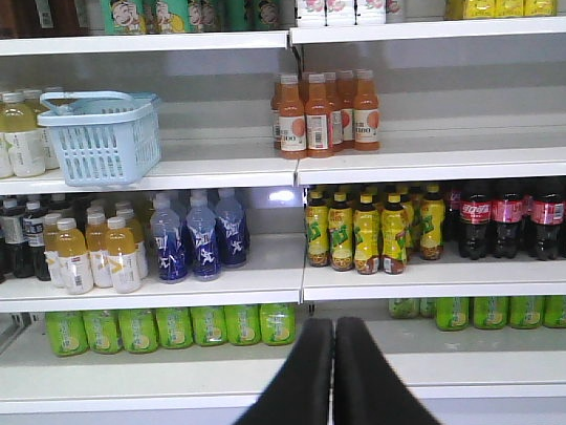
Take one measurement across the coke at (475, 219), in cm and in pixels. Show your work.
Physical size ≈ 7.2 cm
Edges: (460, 218), (489, 220)
Size in the image = √((489 − 460)² + (220 − 218)²) = 29 px
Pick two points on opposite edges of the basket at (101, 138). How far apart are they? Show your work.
Physical size ≈ 24.2 cm
Edges: (51, 139), (159, 137)
Size in the image = √((159 − 51)² + (139 − 137)²) = 108 px
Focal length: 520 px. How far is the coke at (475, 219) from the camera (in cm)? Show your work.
Depth = focal length × physical size / size in the image = 520 × 7.2 / 29 = 129.1 cm
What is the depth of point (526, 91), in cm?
143.7
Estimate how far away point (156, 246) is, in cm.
130.6
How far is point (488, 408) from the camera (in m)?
1.333
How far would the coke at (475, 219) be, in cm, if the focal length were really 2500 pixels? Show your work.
Depth = focal length × physical size / size in the image = 2500 × 7.2 / 29 = 620.7 cm
